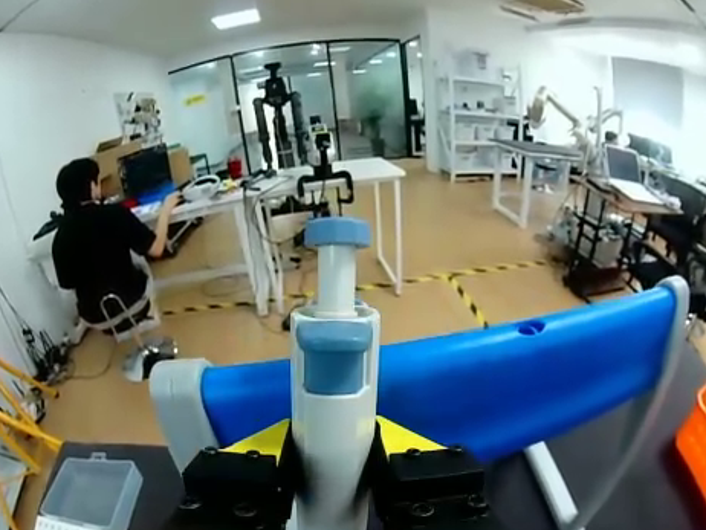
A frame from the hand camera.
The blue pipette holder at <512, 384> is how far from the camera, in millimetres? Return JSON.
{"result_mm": 114}

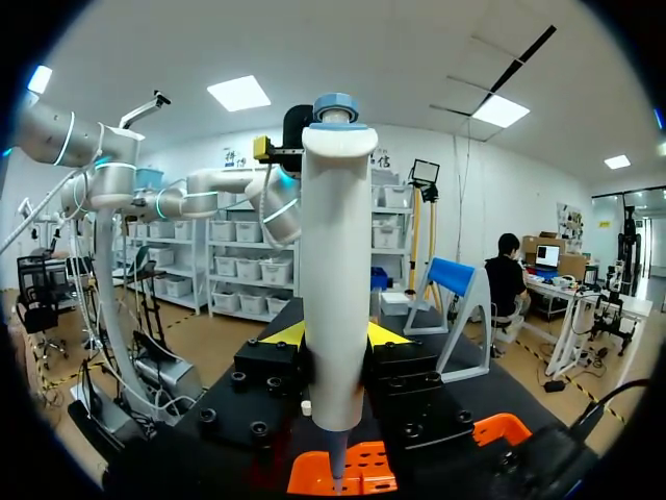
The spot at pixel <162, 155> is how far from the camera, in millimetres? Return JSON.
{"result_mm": 2869}

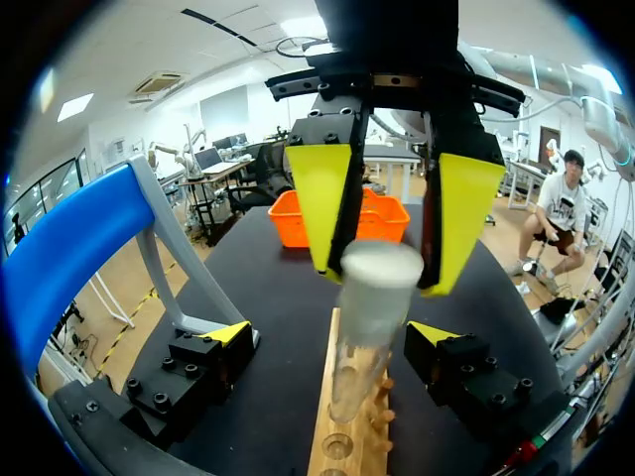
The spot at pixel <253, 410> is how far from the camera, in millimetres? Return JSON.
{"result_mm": 182}

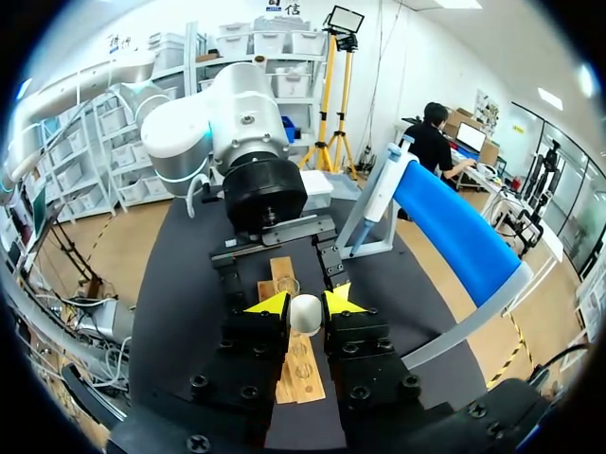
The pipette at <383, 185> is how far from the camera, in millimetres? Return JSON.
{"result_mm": 278}

